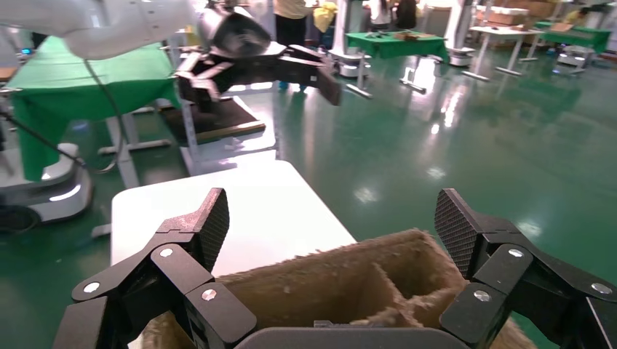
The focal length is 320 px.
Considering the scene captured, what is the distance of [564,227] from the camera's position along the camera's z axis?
2.031m

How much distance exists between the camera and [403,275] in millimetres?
517

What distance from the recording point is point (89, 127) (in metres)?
2.922

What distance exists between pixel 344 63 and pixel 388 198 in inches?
123.74

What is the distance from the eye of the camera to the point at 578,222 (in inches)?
81.40

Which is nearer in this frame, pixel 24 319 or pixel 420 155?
pixel 24 319

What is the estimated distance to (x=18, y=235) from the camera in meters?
1.722

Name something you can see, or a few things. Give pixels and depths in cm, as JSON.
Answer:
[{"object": "worn cardboard box", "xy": [350, 284], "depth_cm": 48.5}, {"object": "white table", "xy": [241, 211], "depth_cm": 96.2}]

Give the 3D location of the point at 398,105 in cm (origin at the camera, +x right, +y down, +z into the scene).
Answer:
(102.3, -86.0, 371.8)

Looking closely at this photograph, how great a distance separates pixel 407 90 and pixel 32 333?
13.746ft

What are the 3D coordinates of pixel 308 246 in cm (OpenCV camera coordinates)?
(-0.8, 18.5, 85.4)

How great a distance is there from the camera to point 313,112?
3.458 metres

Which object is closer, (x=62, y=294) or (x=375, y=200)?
(x=62, y=294)

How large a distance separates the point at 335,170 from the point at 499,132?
1.911m

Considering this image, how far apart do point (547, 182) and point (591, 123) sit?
184.4cm

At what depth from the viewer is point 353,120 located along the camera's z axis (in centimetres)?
330.4

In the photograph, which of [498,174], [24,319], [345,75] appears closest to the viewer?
[24,319]

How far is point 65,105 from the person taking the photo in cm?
126.0
